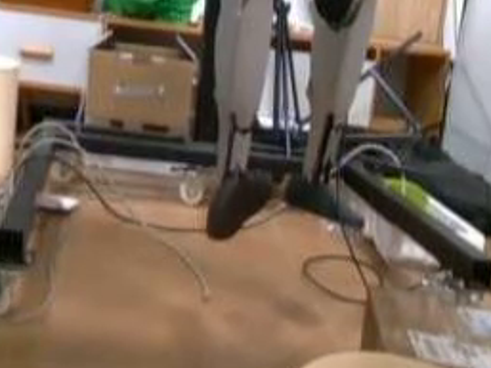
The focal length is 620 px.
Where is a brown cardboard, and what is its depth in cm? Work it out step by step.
Pixel: (142, 84)
Edge pixels: (91, 83), (193, 94)
Apparent span = √((193 − 91)² + (94 − 83)²) = 103 px
Real span ≈ 35.5 cm
Distance = focal length × real span / apparent span = 620 × 35.5 / 103 = 213.7 cm
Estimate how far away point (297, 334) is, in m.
1.322
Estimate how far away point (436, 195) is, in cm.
205.3
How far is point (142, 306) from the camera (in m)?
1.345
